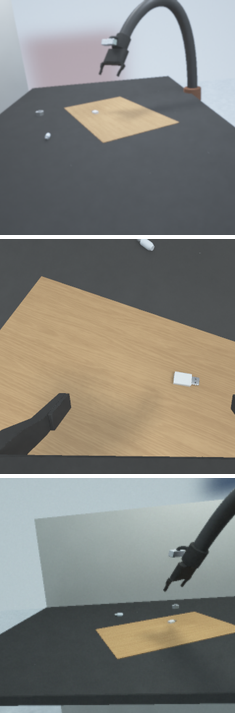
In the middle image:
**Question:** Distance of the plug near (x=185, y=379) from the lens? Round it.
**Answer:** The plug near (x=185, y=379) appears at a camera distance of 0.26 m.

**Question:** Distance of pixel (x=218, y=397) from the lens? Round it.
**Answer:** Pixel (x=218, y=397) appears at a camera distance of 0.26 m.

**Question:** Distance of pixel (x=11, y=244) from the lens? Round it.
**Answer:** Pixel (x=11, y=244) appears at a camera distance of 0.44 m.

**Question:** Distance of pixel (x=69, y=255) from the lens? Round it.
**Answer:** Pixel (x=69, y=255) appears at a camera distance of 0.41 m.

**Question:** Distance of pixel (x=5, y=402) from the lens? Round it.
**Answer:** Pixel (x=5, y=402) appears at a camera distance of 0.31 m.

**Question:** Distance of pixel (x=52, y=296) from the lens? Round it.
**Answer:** Pixel (x=52, y=296) appears at a camera distance of 0.37 m.

